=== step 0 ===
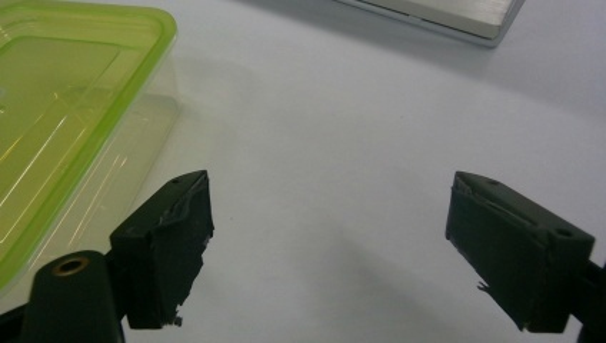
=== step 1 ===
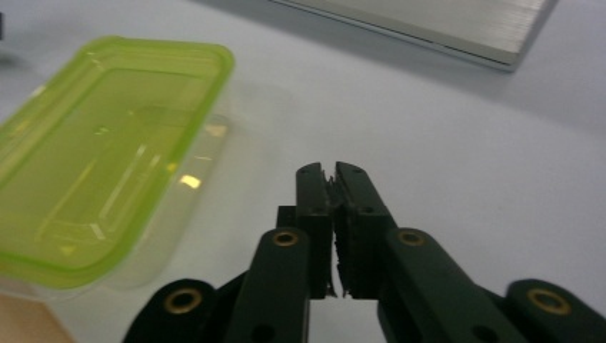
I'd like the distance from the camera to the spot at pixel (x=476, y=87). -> 23.3cm
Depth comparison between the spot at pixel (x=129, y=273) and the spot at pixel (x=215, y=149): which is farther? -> The spot at pixel (x=215, y=149)
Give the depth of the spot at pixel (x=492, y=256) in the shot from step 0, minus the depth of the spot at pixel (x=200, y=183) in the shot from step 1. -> -12.6cm
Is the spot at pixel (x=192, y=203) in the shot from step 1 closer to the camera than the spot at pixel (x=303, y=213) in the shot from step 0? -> No
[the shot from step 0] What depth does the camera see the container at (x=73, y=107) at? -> 19.3cm
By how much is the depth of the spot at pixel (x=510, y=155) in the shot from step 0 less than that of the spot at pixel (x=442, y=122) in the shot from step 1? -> 4.5cm
